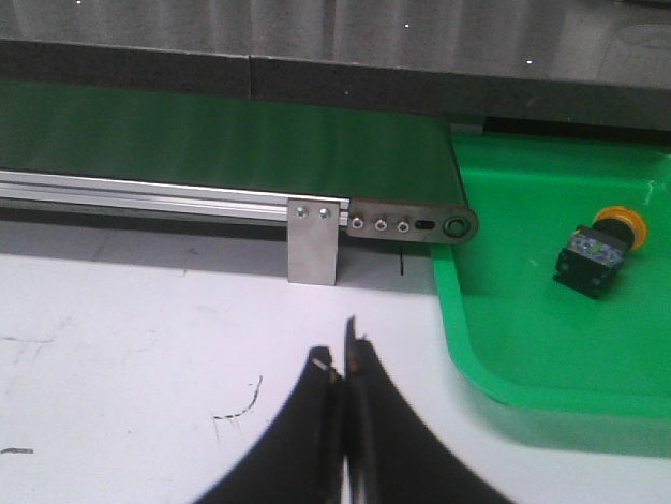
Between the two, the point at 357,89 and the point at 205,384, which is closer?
the point at 205,384

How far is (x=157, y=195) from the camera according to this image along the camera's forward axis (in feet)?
1.11

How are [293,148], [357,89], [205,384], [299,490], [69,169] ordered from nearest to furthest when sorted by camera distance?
[299,490]
[205,384]
[69,169]
[293,148]
[357,89]

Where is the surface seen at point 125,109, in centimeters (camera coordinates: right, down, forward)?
(-16.6, -11.3, 41.8)

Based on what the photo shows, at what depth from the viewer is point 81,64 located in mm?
486

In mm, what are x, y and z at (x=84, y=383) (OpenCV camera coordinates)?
(-137, 72, 292)

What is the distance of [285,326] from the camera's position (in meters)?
0.34

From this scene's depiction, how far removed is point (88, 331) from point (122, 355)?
0.03 m

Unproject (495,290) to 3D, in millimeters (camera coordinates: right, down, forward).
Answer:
(112, 27, 372)

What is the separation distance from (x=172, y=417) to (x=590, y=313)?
0.893ft

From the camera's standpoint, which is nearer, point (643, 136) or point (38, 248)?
point (38, 248)

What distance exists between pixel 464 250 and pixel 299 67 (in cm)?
22.4

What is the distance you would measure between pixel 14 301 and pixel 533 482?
0.32 meters

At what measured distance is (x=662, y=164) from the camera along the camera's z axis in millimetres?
505

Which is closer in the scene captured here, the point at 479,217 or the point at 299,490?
the point at 299,490

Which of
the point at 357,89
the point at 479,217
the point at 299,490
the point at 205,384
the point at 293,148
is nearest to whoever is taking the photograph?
the point at 299,490

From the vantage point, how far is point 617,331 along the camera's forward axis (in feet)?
1.14

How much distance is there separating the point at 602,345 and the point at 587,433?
0.239 ft

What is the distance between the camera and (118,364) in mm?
304

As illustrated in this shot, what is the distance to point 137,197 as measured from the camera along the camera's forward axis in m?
0.34

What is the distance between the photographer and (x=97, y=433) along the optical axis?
0.27 m

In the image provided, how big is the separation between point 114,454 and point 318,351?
0.20m

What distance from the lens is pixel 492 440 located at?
0.28m
